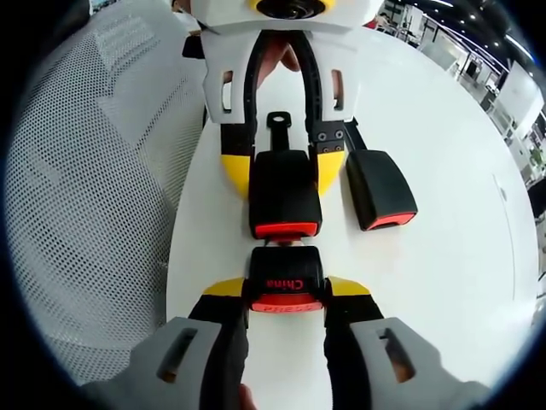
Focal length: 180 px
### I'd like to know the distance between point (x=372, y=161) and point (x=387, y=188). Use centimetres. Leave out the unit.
2.9

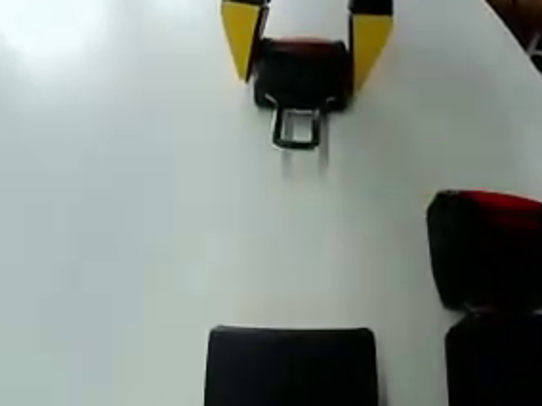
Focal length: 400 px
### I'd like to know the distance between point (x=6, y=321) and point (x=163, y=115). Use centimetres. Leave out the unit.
13.3

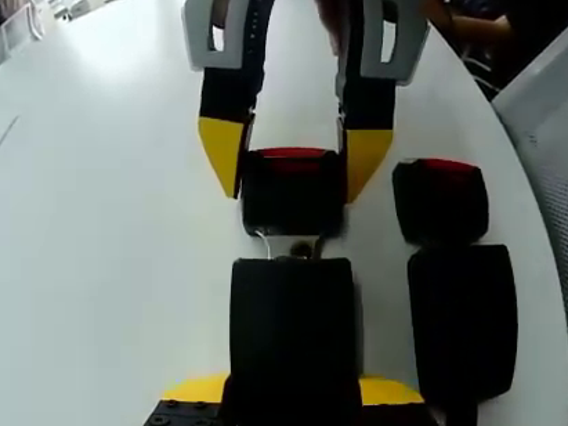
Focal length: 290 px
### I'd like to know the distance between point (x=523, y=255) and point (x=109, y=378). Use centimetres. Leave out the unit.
24.7

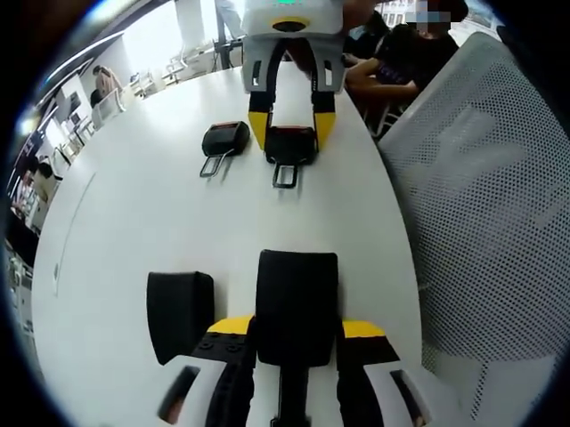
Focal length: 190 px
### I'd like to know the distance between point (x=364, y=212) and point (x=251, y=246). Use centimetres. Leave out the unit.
10.0

